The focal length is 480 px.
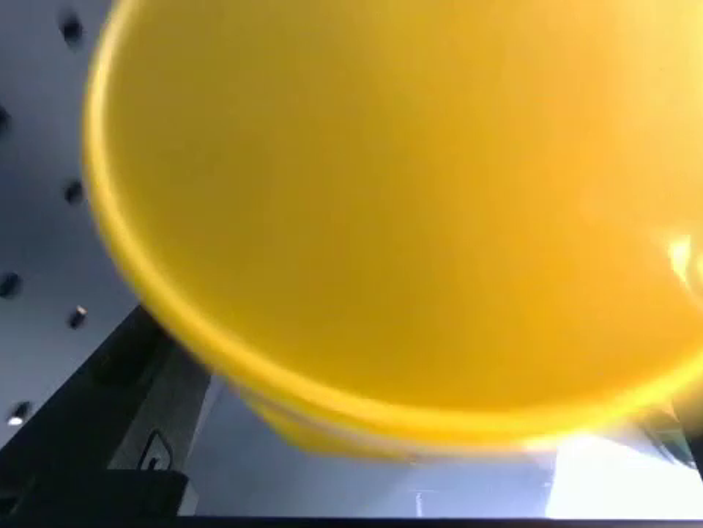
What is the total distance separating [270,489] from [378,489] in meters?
0.047

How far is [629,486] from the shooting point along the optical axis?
0.668 ft

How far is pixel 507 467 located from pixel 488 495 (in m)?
0.015

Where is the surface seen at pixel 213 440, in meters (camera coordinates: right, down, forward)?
(-0.060, 0.078, 0.217)

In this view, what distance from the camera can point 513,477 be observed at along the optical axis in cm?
20.8

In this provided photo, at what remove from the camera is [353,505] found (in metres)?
0.207

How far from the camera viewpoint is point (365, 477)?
0.691 ft

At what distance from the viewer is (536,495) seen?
0.204m

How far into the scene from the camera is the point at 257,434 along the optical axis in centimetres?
21.8

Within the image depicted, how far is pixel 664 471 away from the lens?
0.205 m

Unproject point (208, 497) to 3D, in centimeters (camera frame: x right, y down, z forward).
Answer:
(-6.0, 9.9, 20.8)

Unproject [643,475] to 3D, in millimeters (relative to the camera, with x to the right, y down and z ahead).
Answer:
(133, 97, 205)

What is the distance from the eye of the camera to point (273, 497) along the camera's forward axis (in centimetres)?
20.9

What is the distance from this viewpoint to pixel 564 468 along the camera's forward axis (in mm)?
208
